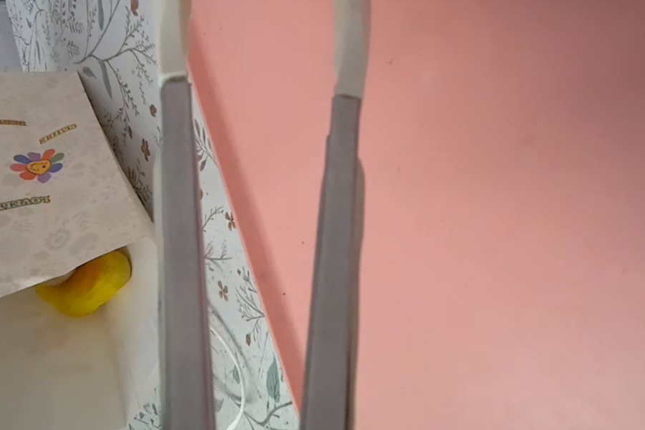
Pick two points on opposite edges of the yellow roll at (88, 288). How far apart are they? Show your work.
Real span ≈ 8.6 cm
Edge pixels: (51, 306), (132, 268)
Span in pixels = √((132 − 51)² + (306 − 268)²) = 89 px
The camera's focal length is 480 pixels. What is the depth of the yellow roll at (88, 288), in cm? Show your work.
Distance = focal length × real span ÷ span in pixels = 480 × 8.6 ÷ 89 = 46.4 cm
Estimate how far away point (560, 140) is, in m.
0.14
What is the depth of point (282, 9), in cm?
22.2
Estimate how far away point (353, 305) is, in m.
0.08
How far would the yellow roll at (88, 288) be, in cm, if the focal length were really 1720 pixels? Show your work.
Distance = focal length × real span ÷ span in pixels = 1720 × 8.6 ÷ 89 = 166.2 cm
